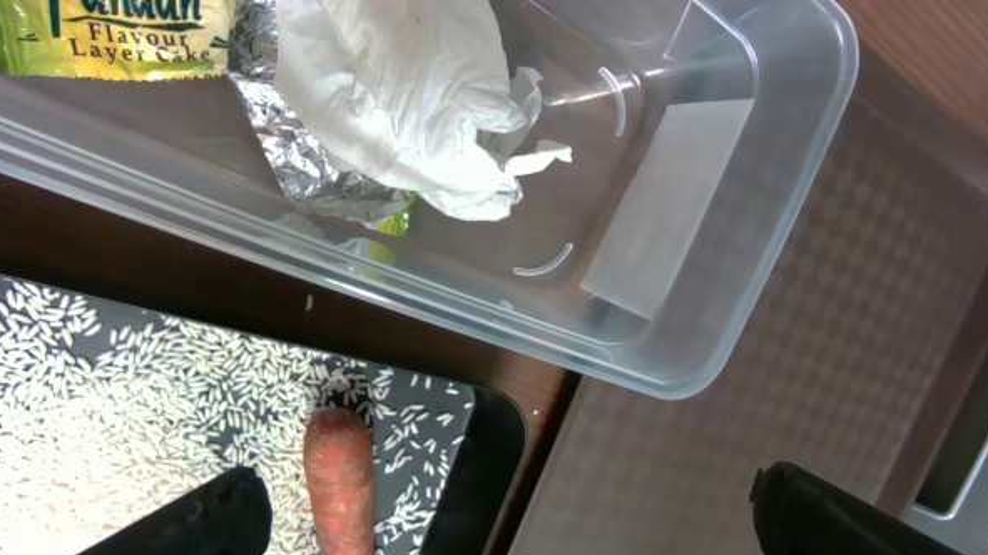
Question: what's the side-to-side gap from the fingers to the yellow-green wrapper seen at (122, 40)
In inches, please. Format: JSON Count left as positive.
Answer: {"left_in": 5}

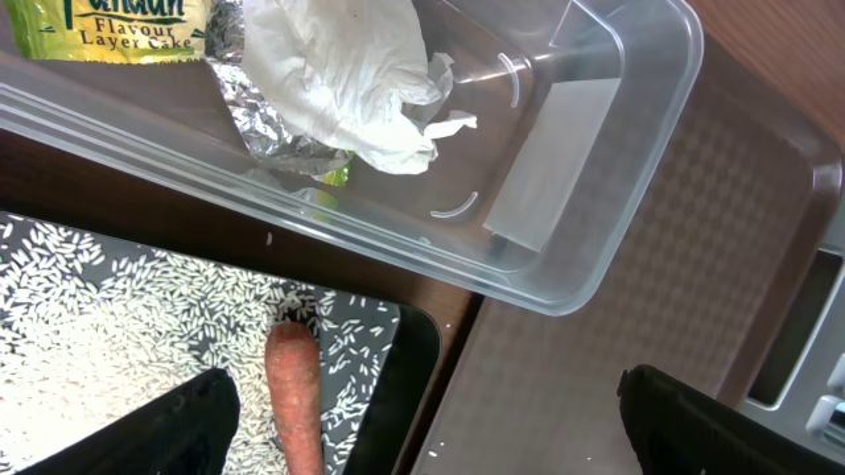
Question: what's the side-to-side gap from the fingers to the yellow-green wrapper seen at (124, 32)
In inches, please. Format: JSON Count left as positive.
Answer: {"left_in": 5}

